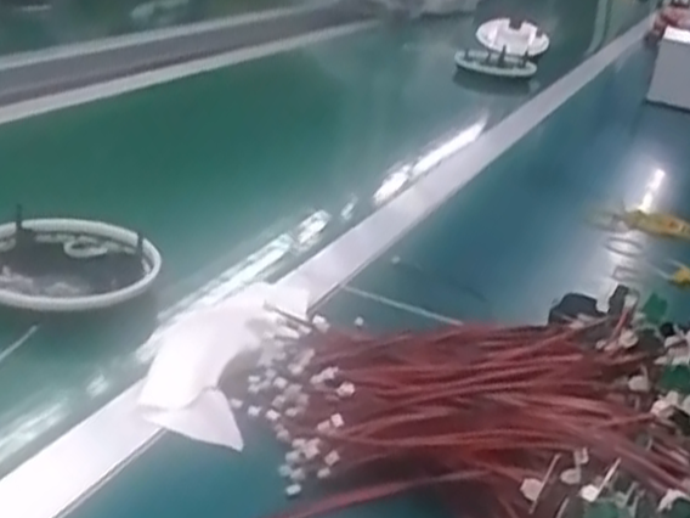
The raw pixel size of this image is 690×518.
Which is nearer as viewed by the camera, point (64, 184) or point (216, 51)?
point (216, 51)

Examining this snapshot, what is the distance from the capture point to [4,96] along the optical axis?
5.987 ft

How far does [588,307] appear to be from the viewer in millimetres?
689

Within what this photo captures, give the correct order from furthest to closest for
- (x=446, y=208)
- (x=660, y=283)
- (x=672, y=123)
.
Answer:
(x=672, y=123)
(x=446, y=208)
(x=660, y=283)

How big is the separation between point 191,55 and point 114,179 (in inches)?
16.08

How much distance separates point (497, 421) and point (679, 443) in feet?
0.29

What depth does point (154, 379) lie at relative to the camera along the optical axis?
0.54 m

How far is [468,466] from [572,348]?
0.12m

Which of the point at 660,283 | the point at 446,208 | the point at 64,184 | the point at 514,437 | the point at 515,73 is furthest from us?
the point at 64,184

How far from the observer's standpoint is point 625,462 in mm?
451

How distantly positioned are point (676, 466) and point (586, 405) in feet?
0.18

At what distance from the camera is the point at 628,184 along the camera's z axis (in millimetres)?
1611

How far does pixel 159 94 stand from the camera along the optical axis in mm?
2014

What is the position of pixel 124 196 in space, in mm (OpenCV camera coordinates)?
(-524, -149, 2213)

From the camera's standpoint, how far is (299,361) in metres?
0.55

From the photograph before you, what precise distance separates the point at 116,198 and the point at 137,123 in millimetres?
226

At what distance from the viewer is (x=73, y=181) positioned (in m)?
2.15

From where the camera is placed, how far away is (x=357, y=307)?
68.8 cm

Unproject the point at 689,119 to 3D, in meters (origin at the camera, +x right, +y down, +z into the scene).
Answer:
(0.478, -0.193, 1.297)

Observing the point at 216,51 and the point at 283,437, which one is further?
the point at 216,51

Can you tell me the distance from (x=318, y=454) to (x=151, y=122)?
5.510ft

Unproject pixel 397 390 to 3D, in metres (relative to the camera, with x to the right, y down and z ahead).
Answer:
(0.029, 0.072, 0.509)

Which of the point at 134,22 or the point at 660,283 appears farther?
the point at 134,22
